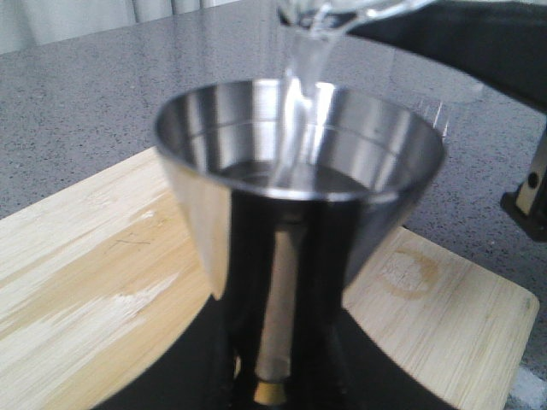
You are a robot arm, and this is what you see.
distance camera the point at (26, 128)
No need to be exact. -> About 0.38 m.
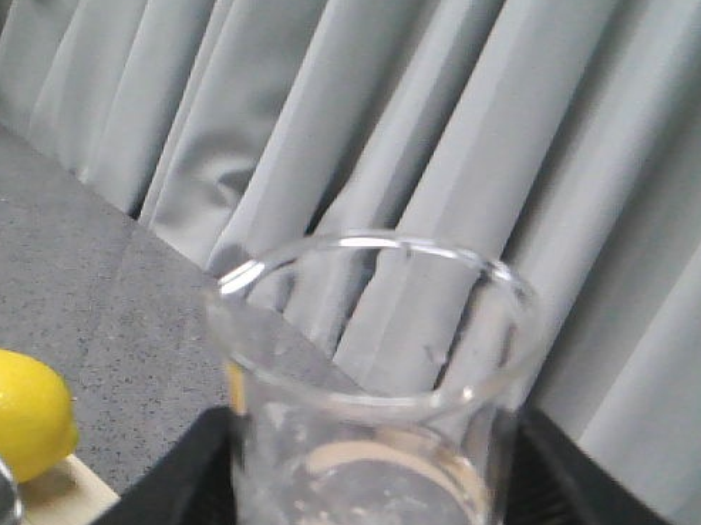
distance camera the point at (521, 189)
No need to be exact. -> About 0.59 m.
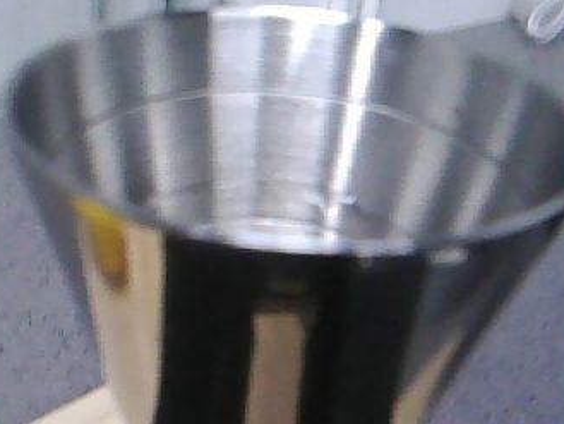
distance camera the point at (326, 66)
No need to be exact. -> About 0.11 m.
